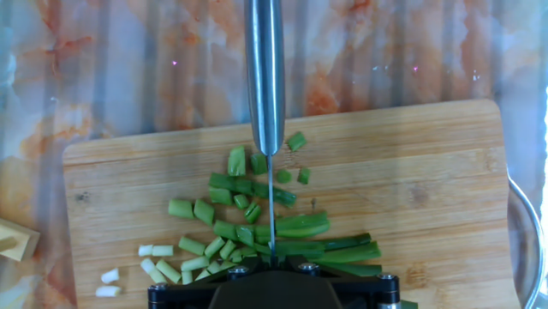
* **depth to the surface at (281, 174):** 11.7 inches
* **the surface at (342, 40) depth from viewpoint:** 12.4 inches
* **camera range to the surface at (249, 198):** 11.6 inches
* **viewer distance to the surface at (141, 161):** 11.7 inches
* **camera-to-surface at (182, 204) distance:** 11.5 inches
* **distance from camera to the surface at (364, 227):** 11.7 inches
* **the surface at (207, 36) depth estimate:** 12.4 inches
